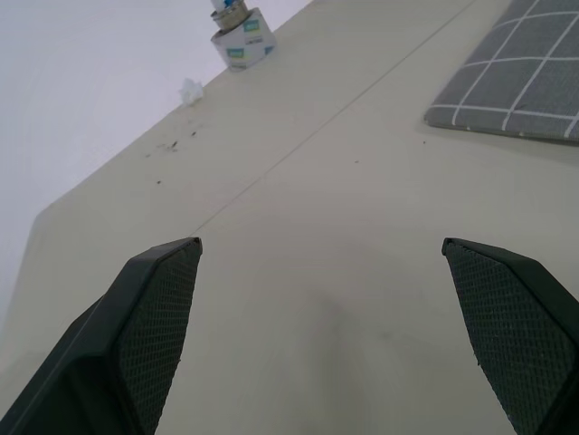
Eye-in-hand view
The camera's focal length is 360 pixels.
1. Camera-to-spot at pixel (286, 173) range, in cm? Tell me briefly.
The depth of the spot at pixel (286, 173) is 30.3 centimetres.
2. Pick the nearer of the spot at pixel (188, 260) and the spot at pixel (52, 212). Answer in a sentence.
Out of the spot at pixel (188, 260) and the spot at pixel (52, 212), closest to the camera is the spot at pixel (188, 260).
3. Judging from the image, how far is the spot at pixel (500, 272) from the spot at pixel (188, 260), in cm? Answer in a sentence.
A straight line from the spot at pixel (500, 272) to the spot at pixel (188, 260) would be 7.3 centimetres long.
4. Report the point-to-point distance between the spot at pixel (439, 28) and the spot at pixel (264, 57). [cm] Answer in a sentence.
The vector from the spot at pixel (439, 28) to the spot at pixel (264, 57) has a length of 29.9 centimetres.
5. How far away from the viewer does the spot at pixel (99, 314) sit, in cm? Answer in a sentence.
The spot at pixel (99, 314) appears at a camera distance of 6.1 centimetres.
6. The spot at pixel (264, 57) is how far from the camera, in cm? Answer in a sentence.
The spot at pixel (264, 57) has a depth from the camera of 56.9 centimetres.
